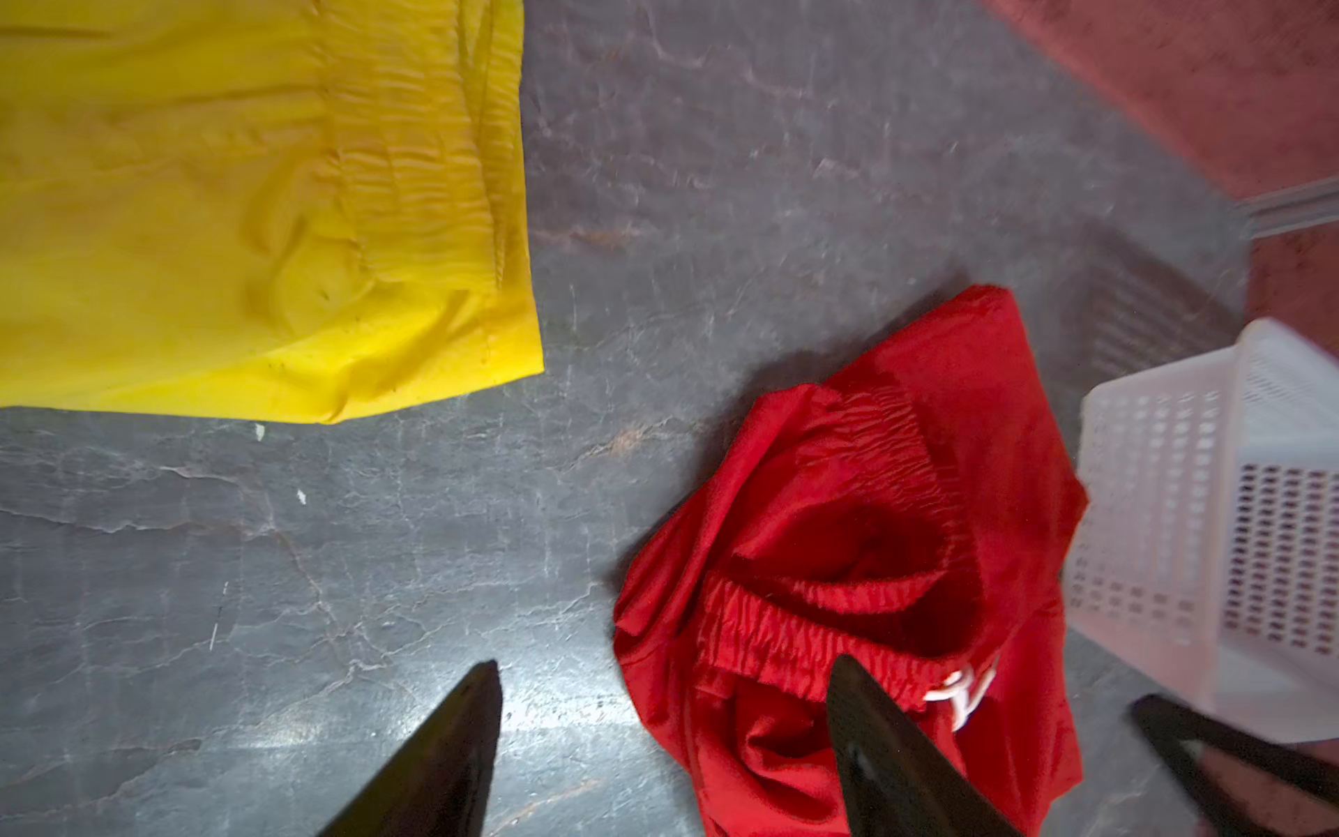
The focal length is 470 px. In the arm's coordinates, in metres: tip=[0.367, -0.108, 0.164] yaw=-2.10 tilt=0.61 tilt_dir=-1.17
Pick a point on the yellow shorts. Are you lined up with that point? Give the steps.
Yellow shorts: at (262, 169)
Spot straight below the gripper: (540, 529)
Error right in the picture: about -0.096 m
Error up in the picture: about 0.127 m
Picture right, in the arm's axes = (cos(yaw), sin(yaw)) = (cos(-2.10), sin(-2.10)) = (-0.505, -0.863)
Picture up, in the arm's axes = (-sin(yaw), cos(yaw)) = (0.863, -0.505)
Move = error right * picture right + error up * picture up = -0.096 * (-0.505, -0.863) + 0.127 * (0.863, -0.505) = (0.158, 0.019) m
Goal = tip + move = (0.367, -0.108) + (0.158, 0.019) = (0.525, -0.089) m
Distance to move = sqrt(0.158^2 + 0.019^2) = 0.159 m
Lined up (within 0.02 m)? 0.159 >= 0.02, so no
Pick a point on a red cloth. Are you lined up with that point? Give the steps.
Red cloth: at (876, 530)
Spot straight below the gripper: (540, 529)
Error right in the picture: about 0.172 m
Error up in the picture: about -0.006 m
Picture right, in the arm's axes = (cos(yaw), sin(yaw)) = (cos(-2.10), sin(-2.10)) = (-0.505, -0.863)
Picture up, in the arm's axes = (-sin(yaw), cos(yaw)) = (0.863, -0.505)
Move = error right * picture right + error up * picture up = 0.172 * (-0.505, -0.863) + (-0.006) * (0.863, -0.505) = (-0.092, -0.145) m
Goal = tip + move = (0.367, -0.108) + (-0.092, -0.145) = (0.275, -0.253) m
Distance to move = sqrt((-0.092)^2 + (-0.145)^2) = 0.172 m
Lined up (within 0.02 m)? 0.172 >= 0.02, so no
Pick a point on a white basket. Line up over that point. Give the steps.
White basket: at (1201, 565)
Spot straight below the gripper: (540, 529)
Error right in the picture: about 0.411 m
Error up in the picture: about -0.040 m
Picture right, in the arm's axes = (cos(yaw), sin(yaw)) = (cos(-2.10), sin(-2.10)) = (-0.505, -0.863)
Picture up, in the arm's axes = (-sin(yaw), cos(yaw)) = (0.863, -0.505)
Move = error right * picture right + error up * picture up = 0.411 * (-0.505, -0.863) + (-0.040) * (0.863, -0.505) = (-0.242, -0.334) m
Goal = tip + move = (0.367, -0.108) + (-0.242, -0.334) = (0.125, -0.442) m
Distance to move = sqrt((-0.242)^2 + (-0.334)^2) = 0.412 m
Lined up already (within 0.02 m)? 0.412 >= 0.02, so no
